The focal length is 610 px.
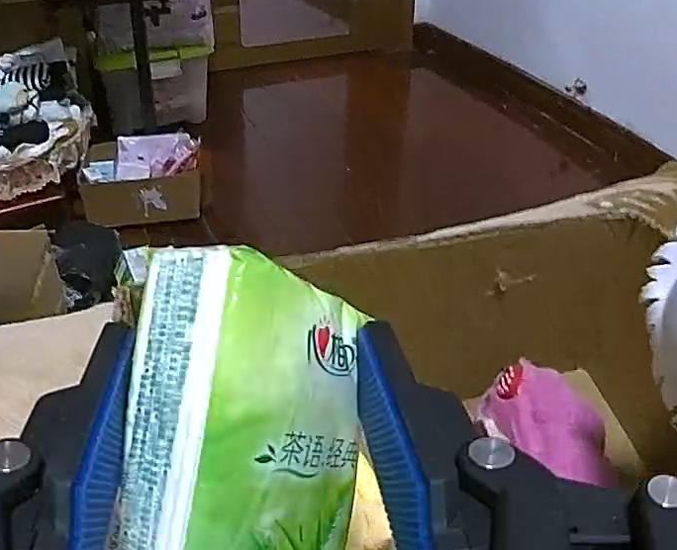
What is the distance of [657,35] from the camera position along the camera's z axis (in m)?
1.24

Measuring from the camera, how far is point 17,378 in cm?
31.6

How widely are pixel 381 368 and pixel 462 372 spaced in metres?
0.21

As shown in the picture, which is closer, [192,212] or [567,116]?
[192,212]

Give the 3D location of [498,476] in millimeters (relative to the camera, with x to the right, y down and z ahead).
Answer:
(22, 28, 79)

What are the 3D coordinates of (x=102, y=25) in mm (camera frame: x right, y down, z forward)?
(-547, -580, 1266)

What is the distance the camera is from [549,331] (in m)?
0.30

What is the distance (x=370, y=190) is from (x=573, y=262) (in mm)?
1134

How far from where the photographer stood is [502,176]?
4.834 feet

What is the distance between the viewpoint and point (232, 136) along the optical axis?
157.0cm

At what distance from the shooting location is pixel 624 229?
275 mm

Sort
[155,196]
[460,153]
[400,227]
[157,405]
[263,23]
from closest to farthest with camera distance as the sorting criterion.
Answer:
[157,405], [155,196], [400,227], [460,153], [263,23]

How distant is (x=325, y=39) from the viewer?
1.98 m

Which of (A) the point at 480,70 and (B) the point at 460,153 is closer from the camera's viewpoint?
(B) the point at 460,153

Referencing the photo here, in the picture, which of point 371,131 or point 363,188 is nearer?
point 363,188

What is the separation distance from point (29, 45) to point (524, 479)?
144.3 cm

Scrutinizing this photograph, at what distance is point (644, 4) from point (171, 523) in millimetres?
1537

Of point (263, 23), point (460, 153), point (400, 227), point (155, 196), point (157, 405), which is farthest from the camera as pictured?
point (263, 23)

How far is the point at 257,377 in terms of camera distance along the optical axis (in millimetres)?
99

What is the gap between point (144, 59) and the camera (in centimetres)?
112.1

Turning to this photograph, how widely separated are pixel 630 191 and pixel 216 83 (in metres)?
1.56

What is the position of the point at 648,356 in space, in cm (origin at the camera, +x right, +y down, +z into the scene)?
(15.5, 4.5, 27.6)

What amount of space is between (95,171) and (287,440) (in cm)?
112.3
